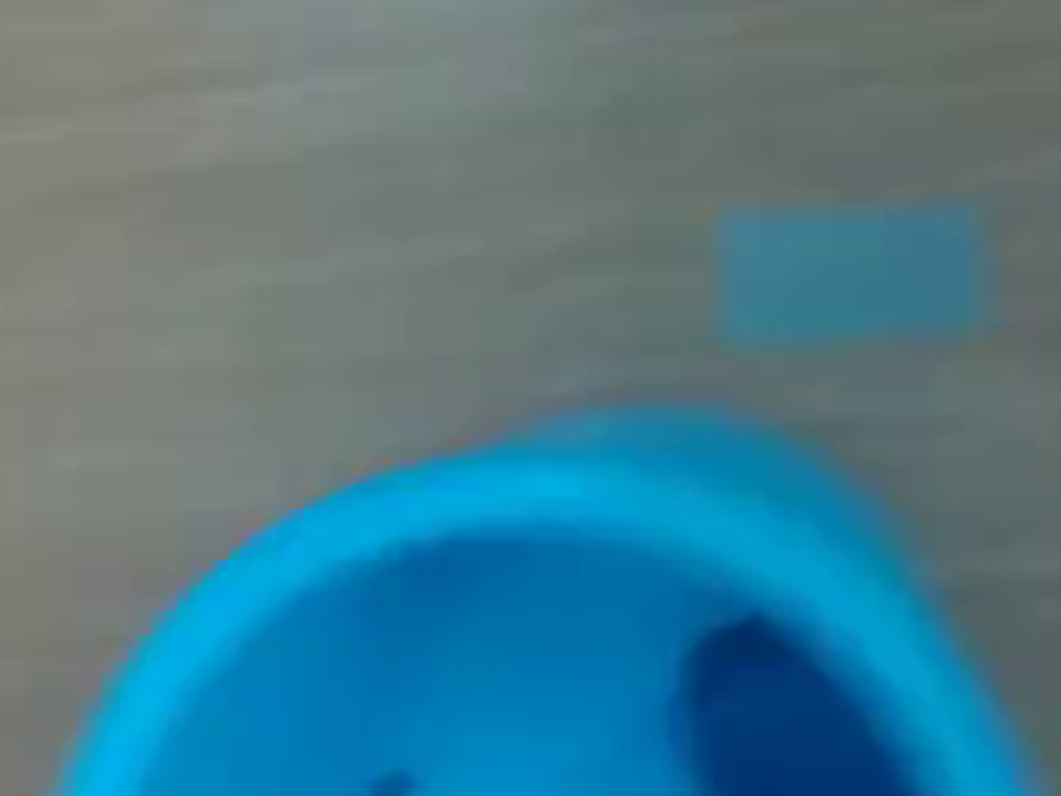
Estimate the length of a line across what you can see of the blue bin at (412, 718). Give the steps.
True size ≈ 8.9 cm
Opposite edges: (83, 737), (1008, 737)
Size in the image = 1008 - 83 = 925 px
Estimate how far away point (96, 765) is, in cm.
19.0
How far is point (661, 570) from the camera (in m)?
0.252
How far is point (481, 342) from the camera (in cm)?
25.6
